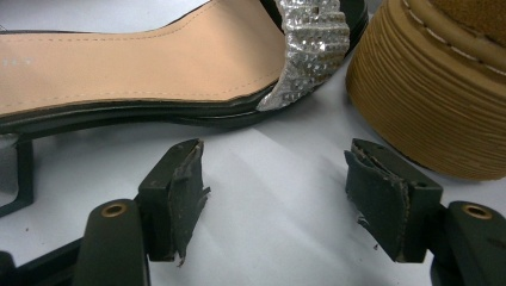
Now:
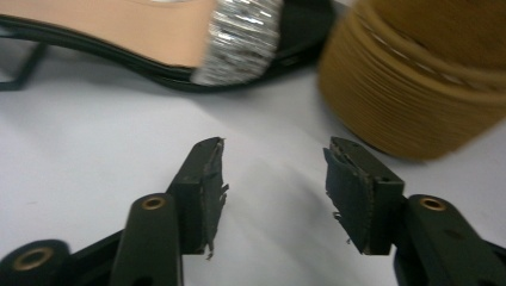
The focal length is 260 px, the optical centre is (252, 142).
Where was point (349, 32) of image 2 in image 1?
[391, 27]
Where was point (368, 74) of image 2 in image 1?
[417, 78]
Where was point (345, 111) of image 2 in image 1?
[384, 121]
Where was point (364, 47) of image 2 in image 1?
[413, 45]
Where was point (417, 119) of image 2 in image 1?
[480, 135]
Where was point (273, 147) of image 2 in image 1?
[298, 161]
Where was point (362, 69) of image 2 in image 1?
[409, 72]
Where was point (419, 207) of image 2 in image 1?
on the gripper
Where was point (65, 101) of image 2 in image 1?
hidden
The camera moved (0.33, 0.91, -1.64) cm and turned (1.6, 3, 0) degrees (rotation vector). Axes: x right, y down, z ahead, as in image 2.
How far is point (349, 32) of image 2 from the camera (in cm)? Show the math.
In image 1: (391, 27)
Lens distortion: small
With the camera's turn undone = (391, 27) rotated by (-1.6, -3, 0) degrees = (372, 38)
Disparity in x = 372 - 349 = 23 px
Pixels from centre = 372 - 252 = 120 px
Depth = (focal length * move right - pixels from centre * move ahead) / disparity = (260 * 0.33 - 120 * (-1.64)) / 23 = (85.8 - (-196.8)) / 23 = 282.6 / 23 = 12.3 cm
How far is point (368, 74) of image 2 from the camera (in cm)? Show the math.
In image 1: (417, 78)
Lens distortion: small
With the camera's turn undone = (417, 78) rotated by (-1.6, -3, 0) degrees = (398, 87)
Disparity in x = 398 - 368 = 30 px
Pixels from centre = 398 - 252 = 146 px
Depth = (focal length * move right - pixels from centre * move ahead) / disparity = (260 * 0.33 - 146 * (-1.64)) / 30 = (85.8 - (-239.44)) / 30 = 325.24 / 30 = 10.8 cm
